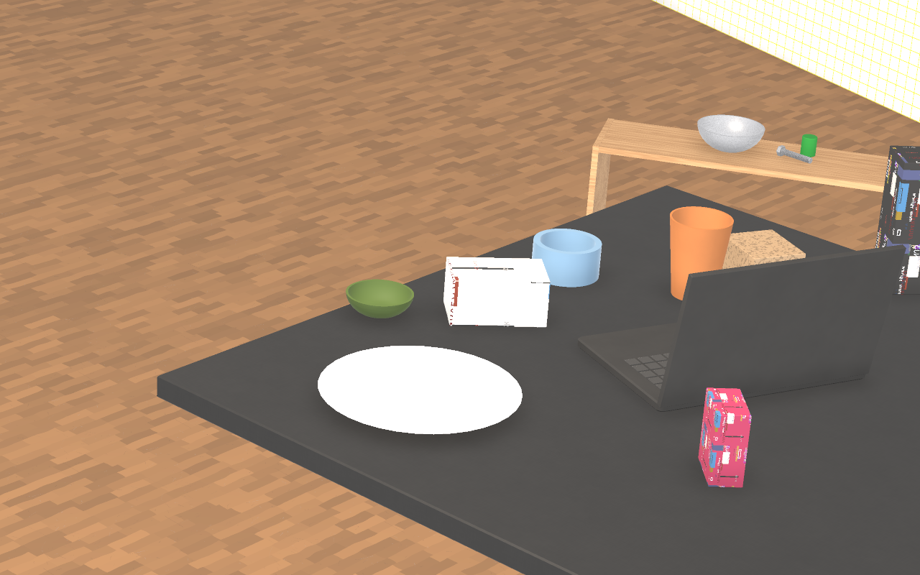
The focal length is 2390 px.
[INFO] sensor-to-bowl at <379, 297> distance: 10.2 ft
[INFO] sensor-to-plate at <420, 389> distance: 9.5 ft
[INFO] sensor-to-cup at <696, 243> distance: 10.4 ft
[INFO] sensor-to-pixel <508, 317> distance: 10.1 ft
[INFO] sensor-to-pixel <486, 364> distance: 9.6 ft
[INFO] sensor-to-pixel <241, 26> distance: 23.8 ft
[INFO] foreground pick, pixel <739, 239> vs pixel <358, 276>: Pixel <739, 239>
